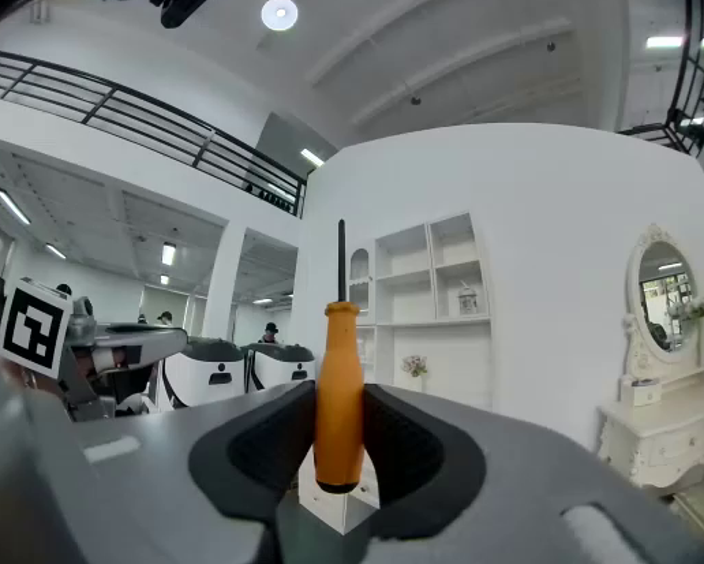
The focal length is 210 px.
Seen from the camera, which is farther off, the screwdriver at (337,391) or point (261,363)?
Point (261,363) is the farther one.
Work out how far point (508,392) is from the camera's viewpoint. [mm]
About 897 millimetres.
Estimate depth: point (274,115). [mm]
About 2907 millimetres from the camera.
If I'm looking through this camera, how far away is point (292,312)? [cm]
234 centimetres, roughly.
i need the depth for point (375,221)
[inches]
I'd say 72 inches.
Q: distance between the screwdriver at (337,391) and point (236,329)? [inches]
273 inches
